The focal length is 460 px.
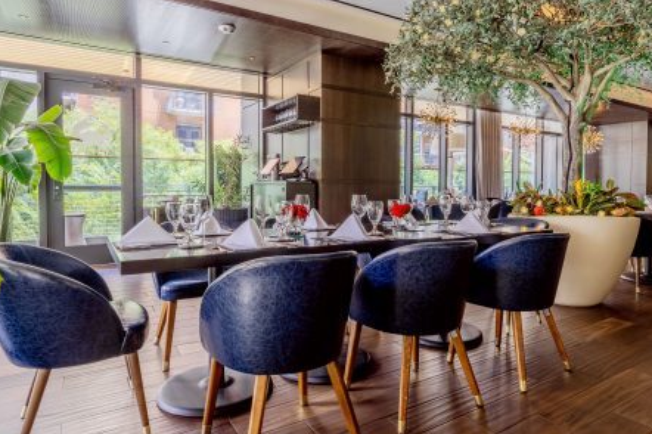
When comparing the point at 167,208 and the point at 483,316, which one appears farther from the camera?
the point at 483,316

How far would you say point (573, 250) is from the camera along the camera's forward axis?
388cm

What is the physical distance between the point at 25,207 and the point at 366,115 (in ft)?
15.3

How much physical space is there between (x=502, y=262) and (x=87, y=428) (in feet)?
7.22

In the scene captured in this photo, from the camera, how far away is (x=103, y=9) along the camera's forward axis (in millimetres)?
4919

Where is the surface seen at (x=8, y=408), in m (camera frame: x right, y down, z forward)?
(-1.60, 0.96, 2.50)

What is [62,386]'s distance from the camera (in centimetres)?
273

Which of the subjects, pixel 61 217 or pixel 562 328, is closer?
pixel 562 328

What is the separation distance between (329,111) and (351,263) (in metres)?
4.69

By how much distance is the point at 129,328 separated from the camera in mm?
2043

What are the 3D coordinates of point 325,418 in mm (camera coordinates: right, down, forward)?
(4, 972, 2277)

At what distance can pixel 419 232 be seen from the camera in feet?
9.81

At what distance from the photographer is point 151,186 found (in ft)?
22.8

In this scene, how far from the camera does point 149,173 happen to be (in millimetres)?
6927

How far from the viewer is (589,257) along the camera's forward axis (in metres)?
3.85

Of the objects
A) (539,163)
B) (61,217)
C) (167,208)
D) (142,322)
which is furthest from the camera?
(539,163)

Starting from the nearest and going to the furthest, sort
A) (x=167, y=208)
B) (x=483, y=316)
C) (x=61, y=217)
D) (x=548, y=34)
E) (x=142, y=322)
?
(x=142, y=322) < (x=167, y=208) < (x=548, y=34) < (x=483, y=316) < (x=61, y=217)

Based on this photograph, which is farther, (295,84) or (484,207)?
(295,84)

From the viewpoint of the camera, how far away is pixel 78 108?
6.48 meters

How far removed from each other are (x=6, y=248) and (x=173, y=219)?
727 mm

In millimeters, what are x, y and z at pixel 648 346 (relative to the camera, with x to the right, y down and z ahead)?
(2240, 894, 3078)

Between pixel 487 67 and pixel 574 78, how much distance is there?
891 millimetres

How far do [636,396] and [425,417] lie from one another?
1.17 m
